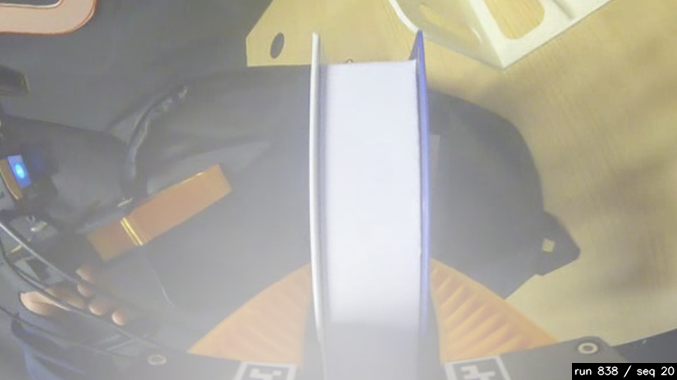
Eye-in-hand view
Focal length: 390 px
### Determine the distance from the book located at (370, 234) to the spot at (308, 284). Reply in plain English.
Straight line: 3.6 centimeters.

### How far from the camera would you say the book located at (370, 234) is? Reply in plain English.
The camera is 11.3 centimeters from the book located at (370, 234).

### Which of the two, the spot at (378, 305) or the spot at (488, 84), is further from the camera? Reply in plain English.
The spot at (488, 84), I'd say.

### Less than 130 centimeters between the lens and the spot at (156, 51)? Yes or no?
yes

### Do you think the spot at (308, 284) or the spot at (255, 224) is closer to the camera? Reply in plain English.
The spot at (308, 284) sits closer.

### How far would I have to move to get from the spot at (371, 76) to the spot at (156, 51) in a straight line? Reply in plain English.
Approximately 79.9 centimeters.

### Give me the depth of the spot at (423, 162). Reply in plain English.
Estimated at 10.9 centimeters.

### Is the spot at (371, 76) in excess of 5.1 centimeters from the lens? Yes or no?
yes

